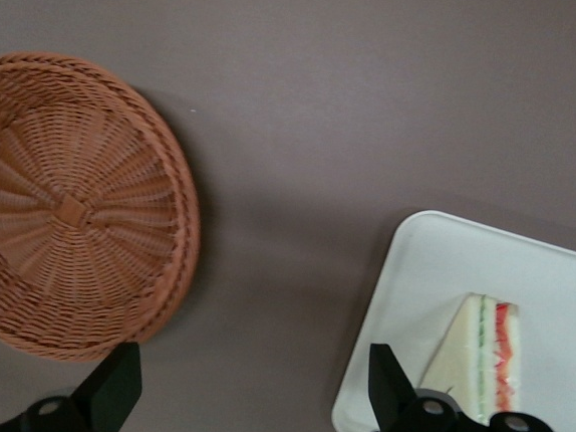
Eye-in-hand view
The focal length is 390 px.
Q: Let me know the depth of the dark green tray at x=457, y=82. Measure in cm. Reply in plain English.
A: The camera can't see the dark green tray from here.
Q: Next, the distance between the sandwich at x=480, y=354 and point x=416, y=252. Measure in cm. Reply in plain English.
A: It's about 10.5 centimetres.
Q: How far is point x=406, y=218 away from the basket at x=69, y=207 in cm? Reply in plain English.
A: Estimated: 34.3 centimetres.
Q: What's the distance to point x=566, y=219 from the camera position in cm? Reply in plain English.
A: 36.5 centimetres or so.
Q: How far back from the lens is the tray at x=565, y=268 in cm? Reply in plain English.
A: Approximately 37.0 centimetres.
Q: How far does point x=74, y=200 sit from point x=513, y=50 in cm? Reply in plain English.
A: Roughly 44.4 centimetres.
